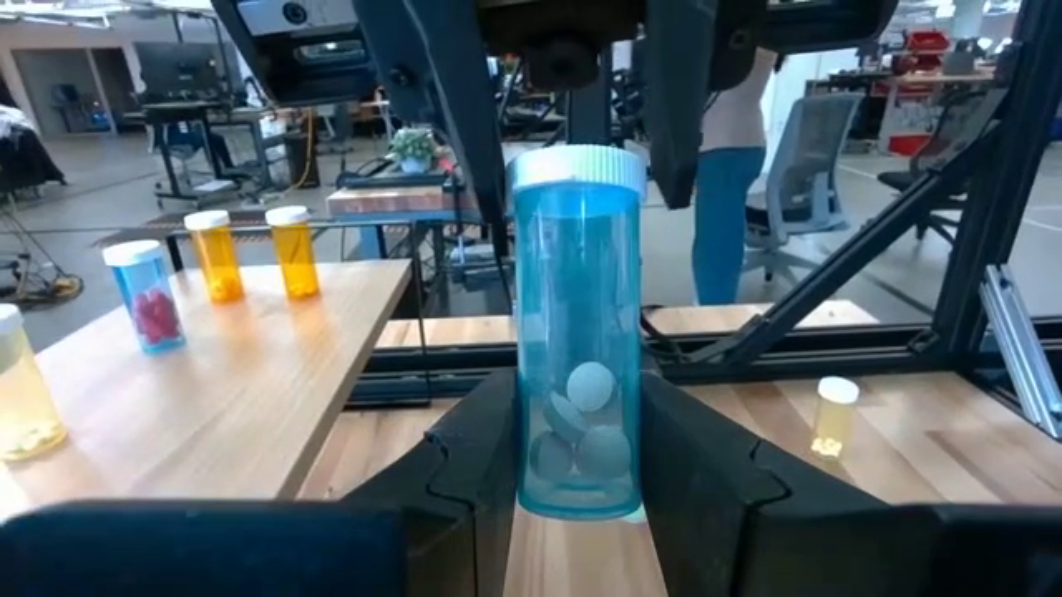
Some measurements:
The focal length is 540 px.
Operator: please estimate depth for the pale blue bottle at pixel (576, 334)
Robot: 8.9 centimeters.
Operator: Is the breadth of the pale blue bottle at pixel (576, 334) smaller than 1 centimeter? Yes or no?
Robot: No.
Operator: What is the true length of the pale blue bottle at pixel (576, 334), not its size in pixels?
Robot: 6.1 centimeters.
